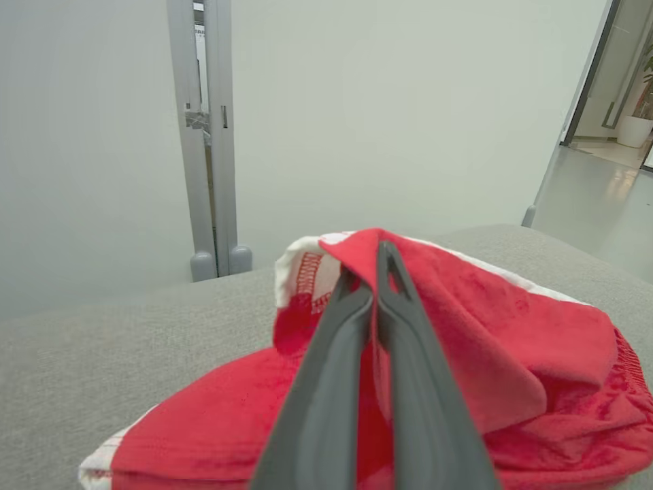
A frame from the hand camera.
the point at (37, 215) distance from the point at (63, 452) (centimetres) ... 45
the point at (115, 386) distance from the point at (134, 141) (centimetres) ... 40
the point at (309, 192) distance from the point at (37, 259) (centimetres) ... 45
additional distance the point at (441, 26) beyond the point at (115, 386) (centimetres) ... 37
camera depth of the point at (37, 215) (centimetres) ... 52
